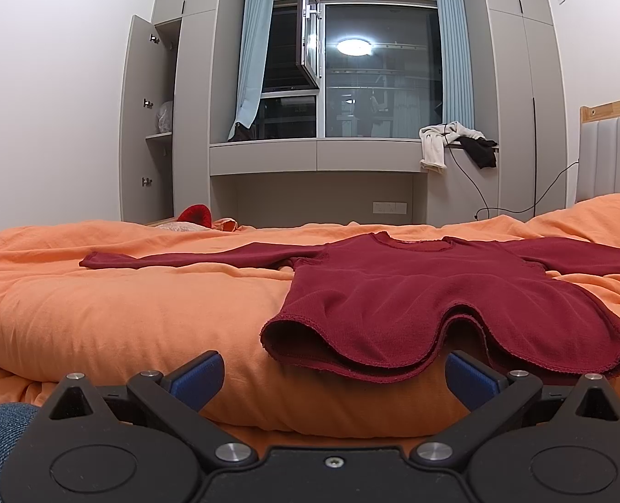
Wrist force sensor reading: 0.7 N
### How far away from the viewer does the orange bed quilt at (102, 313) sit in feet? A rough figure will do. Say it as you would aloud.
One foot.

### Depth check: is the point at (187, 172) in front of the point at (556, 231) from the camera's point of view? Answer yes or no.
No.

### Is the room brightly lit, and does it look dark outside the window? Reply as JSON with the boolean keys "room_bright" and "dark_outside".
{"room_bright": true, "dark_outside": true}

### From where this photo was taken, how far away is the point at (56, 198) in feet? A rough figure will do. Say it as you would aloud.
Five feet.

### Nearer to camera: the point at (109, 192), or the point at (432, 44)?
The point at (109, 192).

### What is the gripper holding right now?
The gripper is not holding anything; its jaws are open and empty.

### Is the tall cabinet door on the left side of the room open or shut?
The tall cabinet door on the left is open.

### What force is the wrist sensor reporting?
0.7 N

